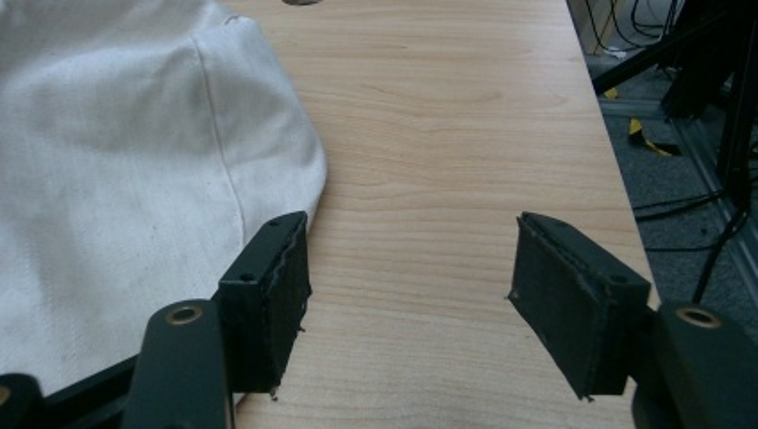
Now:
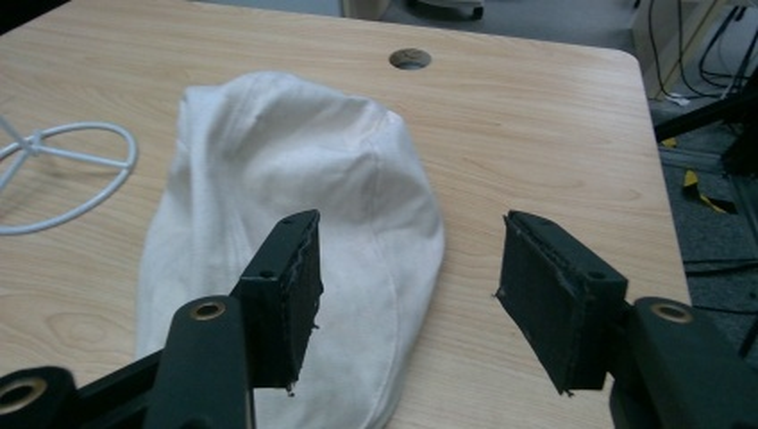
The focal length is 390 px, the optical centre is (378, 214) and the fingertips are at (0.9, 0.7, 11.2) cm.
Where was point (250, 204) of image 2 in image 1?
[17, 130]
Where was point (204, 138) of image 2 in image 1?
out of view
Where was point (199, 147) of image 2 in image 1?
out of view
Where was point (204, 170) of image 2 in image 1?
out of view
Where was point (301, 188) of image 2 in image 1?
[95, 103]
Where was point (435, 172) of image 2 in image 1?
[326, 101]
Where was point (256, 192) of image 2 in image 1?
[25, 112]
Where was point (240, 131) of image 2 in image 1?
out of view
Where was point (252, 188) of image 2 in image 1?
[18, 107]
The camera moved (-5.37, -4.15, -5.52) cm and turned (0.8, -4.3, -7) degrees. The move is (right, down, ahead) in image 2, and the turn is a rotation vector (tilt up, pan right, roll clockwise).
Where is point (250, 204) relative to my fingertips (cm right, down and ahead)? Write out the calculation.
In image 1: (17, 130)
Lens distortion: small
With the camera's turn undone = (17, 130) rotated by (-0.8, 4.3, 7) degrees = (80, 102)
Disparity in x = 80 − 250 = -170 px
Pixels from centre = 80 − 378 = -298 px
Depth = (focal length × move right − pixels from centre × move ahead) / disparity = (390 × (-5.37) − (-298) × (-5.52)) / (-170) = (-2094.3 − 1644.96) / (-170) = -3739.26 / (-170) = 22.0 cm
Right of the camera = (x − centre x) × depth / focal length = (250 − 378) × 22.0 / 390 = -7.2 cm
Down from the camera = (y − centre y) × depth / focal length = (204 − 214) × 22.0 / 390 = -0.6 cm
From the fingertips = (right, down, depth) − fingertips = (-7.2, -0.6, 22.0) − (0.9, 0.7, 11.2) = (-8.1, -1.3, 10.8) cm
Is that point where the fingertips would close? no
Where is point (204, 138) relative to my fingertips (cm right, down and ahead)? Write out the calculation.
In image 1: out of view, so can't triangulate
Depth by eye ≈ 19.3 cm
Right of the camera = (x − centre x) × depth / focal length = (204 − 378) × 19.3 / 390 = -8.6 cm
Down from the camera = (y − centre y) × depth / focal length = (138 − 214) × 19.3 / 390 = -3.8 cm
From the fingertips = (right, down, depth) − fingertips = (-8.6, -3.8, 19.3) − (0.9, 0.7, 11.2) = (-9.5, -4.5, 8.1) cm
Is that point where the fingertips would close? no
